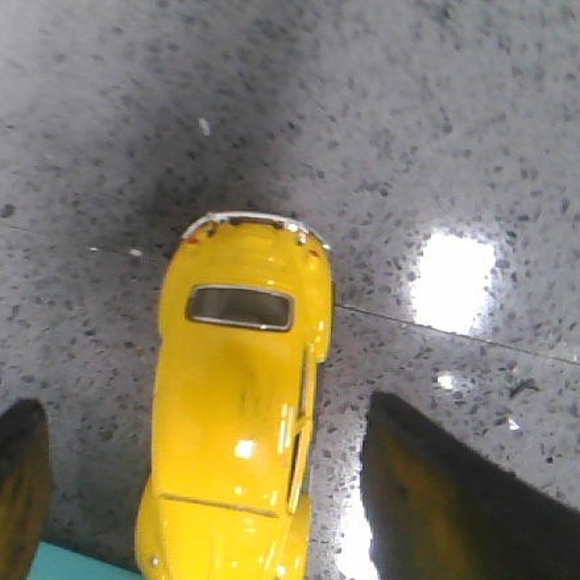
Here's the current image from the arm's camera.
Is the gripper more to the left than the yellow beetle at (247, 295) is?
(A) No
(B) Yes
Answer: B
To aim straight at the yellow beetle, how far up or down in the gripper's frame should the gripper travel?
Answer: 1.5 cm up
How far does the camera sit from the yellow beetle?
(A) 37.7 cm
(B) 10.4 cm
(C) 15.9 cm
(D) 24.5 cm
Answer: C
